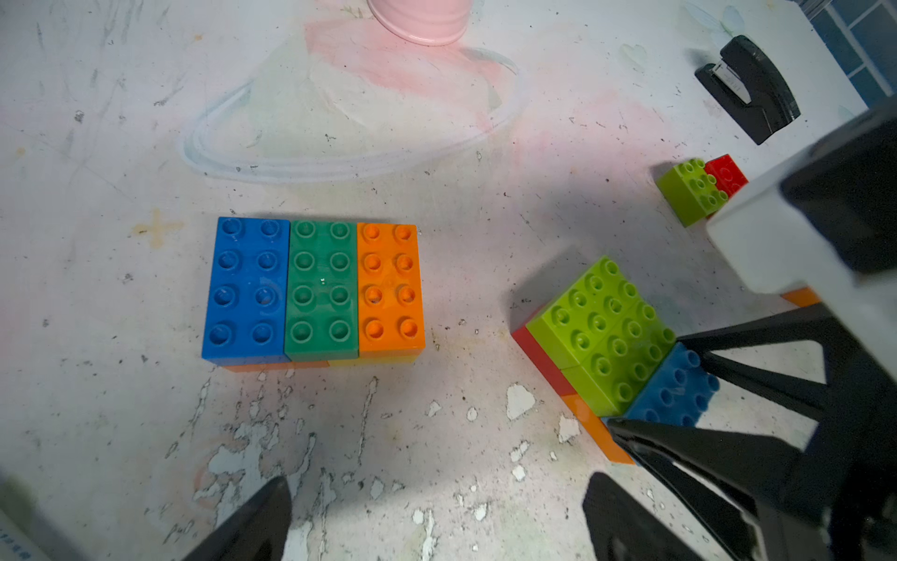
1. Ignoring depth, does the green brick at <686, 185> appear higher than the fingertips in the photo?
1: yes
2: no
1
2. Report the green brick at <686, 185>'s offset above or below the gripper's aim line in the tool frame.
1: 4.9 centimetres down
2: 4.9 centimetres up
2
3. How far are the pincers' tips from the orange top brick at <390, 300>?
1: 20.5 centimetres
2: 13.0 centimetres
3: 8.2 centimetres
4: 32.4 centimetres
3
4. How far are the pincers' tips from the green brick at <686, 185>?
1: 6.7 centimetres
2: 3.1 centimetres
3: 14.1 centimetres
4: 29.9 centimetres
4
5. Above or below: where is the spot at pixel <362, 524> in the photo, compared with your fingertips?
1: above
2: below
2
